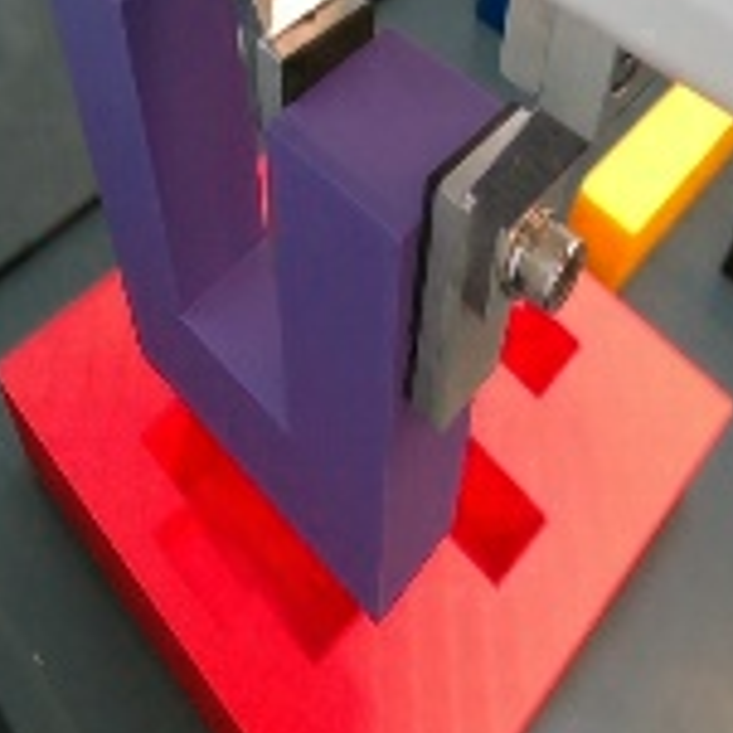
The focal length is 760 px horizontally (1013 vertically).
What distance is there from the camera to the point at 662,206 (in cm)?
43.2

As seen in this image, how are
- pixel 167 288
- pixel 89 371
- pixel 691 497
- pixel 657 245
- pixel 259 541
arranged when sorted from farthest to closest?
1. pixel 657 245
2. pixel 691 497
3. pixel 259 541
4. pixel 89 371
5. pixel 167 288

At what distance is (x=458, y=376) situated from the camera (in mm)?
133

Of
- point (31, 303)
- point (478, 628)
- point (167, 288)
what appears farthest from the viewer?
point (31, 303)

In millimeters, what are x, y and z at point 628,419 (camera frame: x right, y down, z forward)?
(113, 18, 332)

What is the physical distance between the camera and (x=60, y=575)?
0.331m

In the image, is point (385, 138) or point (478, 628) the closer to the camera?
point (385, 138)

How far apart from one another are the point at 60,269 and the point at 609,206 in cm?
30.1

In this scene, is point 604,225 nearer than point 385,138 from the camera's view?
No

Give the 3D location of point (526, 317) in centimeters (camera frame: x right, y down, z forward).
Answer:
(7.6, -1.7, 37.0)

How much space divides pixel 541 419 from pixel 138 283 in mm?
187

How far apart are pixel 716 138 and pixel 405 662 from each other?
32.0 cm

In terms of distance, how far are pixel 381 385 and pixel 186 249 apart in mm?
74

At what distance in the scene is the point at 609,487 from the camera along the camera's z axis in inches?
12.40

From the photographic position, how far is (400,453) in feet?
0.487

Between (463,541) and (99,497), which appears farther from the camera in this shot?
(463,541)

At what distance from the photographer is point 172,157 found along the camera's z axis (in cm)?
17.3

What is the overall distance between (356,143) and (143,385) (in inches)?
8.54

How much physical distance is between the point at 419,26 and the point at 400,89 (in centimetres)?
44.5

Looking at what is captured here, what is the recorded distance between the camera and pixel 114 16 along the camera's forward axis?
151 mm

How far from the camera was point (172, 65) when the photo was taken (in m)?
0.163

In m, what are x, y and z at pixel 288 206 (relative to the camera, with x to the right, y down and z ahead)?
(-0.014, -0.020, 0.133)

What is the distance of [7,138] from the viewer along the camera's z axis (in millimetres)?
410
